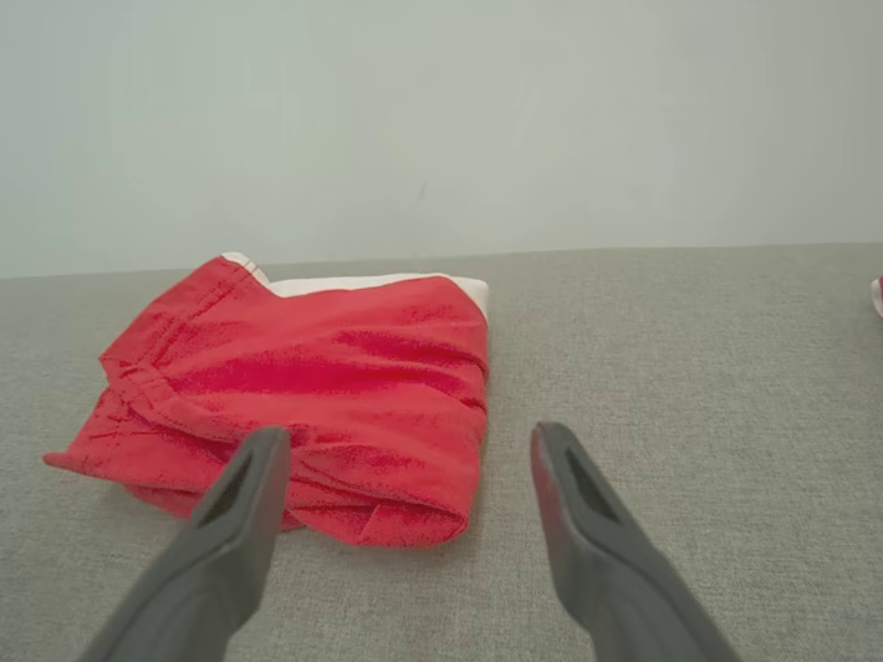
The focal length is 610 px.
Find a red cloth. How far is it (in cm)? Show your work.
Pixel: (350, 365)
Opposite edges: (109, 385), (485, 418)
Apparent size = sqrt((485 - 109)^2 + (418 - 385)^2) = 377 px
Actual size ≈ 14.5 cm
Distance = focal length * actual size / apparent size = 610 * 14.5 / 377 = 23.5 cm
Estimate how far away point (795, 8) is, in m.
0.50
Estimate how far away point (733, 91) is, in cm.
54.1
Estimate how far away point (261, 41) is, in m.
0.60
